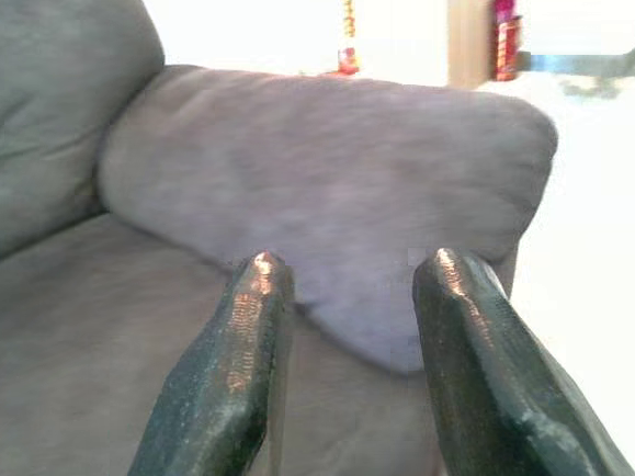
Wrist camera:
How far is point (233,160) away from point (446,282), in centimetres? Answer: That's roughly 40.1 centimetres.
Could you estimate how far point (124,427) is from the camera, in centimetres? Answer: Approximately 32.6 centimetres.
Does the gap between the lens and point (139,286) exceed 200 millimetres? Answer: Yes
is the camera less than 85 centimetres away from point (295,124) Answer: Yes
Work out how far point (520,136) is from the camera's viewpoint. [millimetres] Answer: Its depth is about 356 millimetres.
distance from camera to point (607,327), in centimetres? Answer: Approximately 82.9 centimetres.
